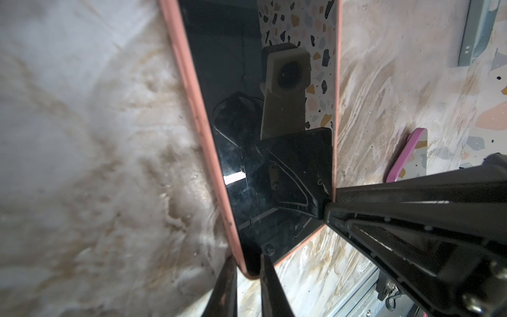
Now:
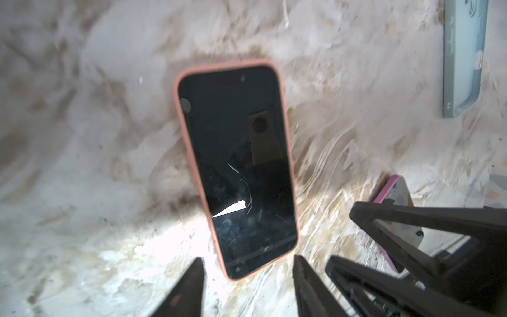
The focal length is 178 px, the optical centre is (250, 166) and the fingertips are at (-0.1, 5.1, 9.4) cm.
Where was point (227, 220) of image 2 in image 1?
[249, 188]
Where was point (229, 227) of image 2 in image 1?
[252, 199]
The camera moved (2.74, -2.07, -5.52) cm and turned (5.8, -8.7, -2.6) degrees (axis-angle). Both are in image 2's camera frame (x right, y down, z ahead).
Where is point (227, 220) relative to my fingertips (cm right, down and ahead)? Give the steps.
In image 1: (249, 188)
Lens distortion: small
Without the rotation = (249, 188) rotated by (-5.8, 8.7, 2.6) degrees = (275, 208)
Disparity in x = 275 - 227 = 48 px
Pixels from centre = 275 - 250 = 25 px
Depth = (focal length · move right - pixels from centre · move ahead) / disparity = (178 · 2.74 - 25 · (-5.52)) / 48 = (487.72 - (-138)) / 48 = 625.72 / 48 = 13.0 cm
Right of the camera ≈ -1.6 cm
Down from the camera ≈ 3.7 cm
From the fingertips = (right, down, depth) - fingertips = (-1.6, 3.7, 13.0) - (-0.1, 5.1, 9.4) = (-1.5, -1.4, 3.6) cm
Between the fingers? no
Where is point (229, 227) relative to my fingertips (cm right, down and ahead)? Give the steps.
In image 1: (252, 199)
Lens distortion: small
Without the rotation = (252, 199) rotated by (-5.8, 8.7, 2.6) degrees = (278, 219)
Disparity in x = 278 - 229 = 49 px
Pixels from centre = 278 - 250 = 28 px
Depth = (focal length · move right - pixels from centre · move ahead) / disparity = (178 · 2.74 - 28 · (-5.52)) / 49 = (487.72 - (-154.56)) / 49 = 642.28 / 49 = 13.1 cm
Right of the camera ≈ -1.5 cm
Down from the camera ≈ 4.2 cm
From the fingertips = (right, down, depth) - fingertips = (-1.5, 4.2, 13.1) - (-0.1, 5.1, 9.4) = (-1.4, -0.9, 3.7) cm
Between the fingers? no
